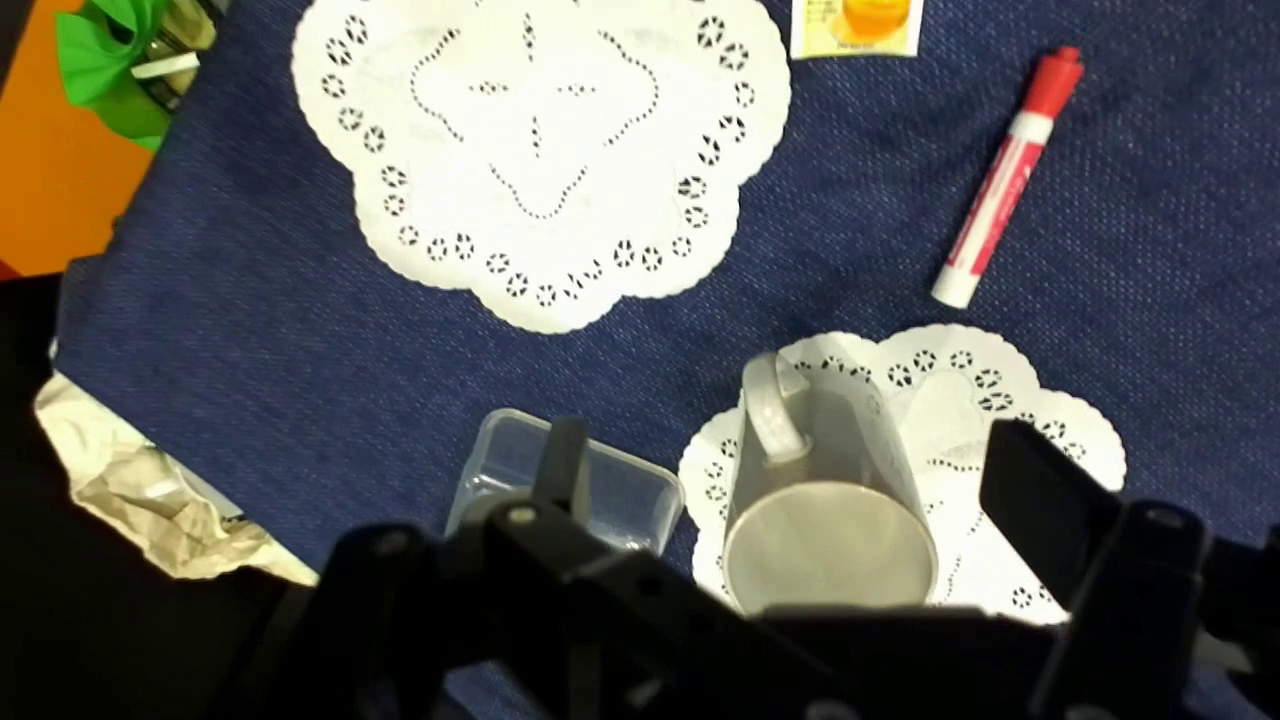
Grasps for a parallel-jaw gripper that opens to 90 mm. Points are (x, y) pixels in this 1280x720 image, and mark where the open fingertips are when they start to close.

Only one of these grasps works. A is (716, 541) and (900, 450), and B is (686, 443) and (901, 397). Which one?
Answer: A

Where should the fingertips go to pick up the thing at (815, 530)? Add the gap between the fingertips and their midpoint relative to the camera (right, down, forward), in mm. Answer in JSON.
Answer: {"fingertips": [[713, 522], [923, 475]], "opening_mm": 90, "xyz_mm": [71, 58, 311]}

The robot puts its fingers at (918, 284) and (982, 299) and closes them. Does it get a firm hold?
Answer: No

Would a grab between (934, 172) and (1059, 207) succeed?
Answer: Yes

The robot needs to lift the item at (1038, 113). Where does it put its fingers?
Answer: [[959, 175], [1038, 198]]

